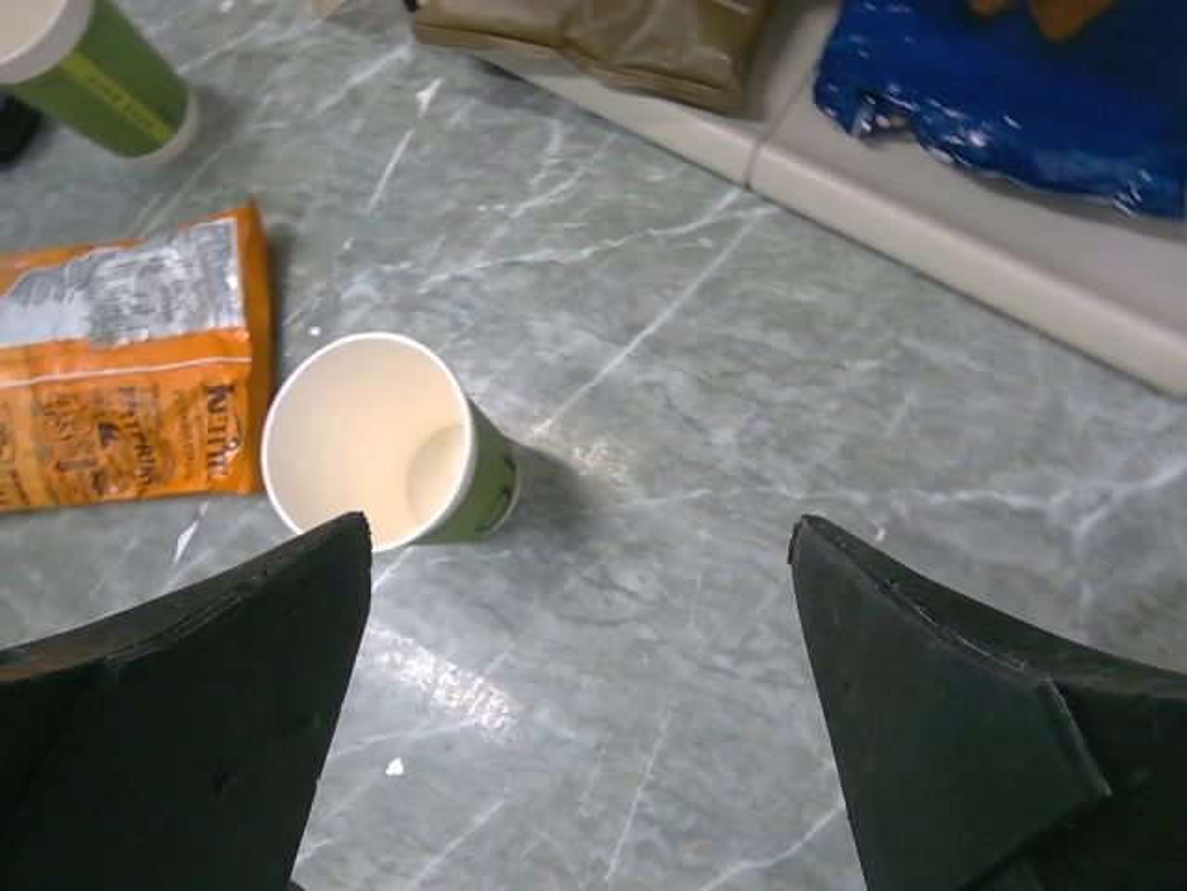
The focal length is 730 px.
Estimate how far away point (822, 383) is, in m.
0.365
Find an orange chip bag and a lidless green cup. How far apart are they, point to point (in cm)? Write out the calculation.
Orange chip bag: pixel (134, 342), depth ~ 40.9 cm
Lidless green cup: pixel (76, 60), depth ~ 38.5 cm
Gap across the image ~ 14.8 cm
Depth gap = 40.9 - 38.5 = 2.4 cm
Straight-line distance = sqrt(gap across the image**2 + depth gap**2) = sqrt(14.8**2 + 2.4**2) = 15.0 cm
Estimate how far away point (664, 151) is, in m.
0.408
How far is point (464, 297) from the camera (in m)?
0.412
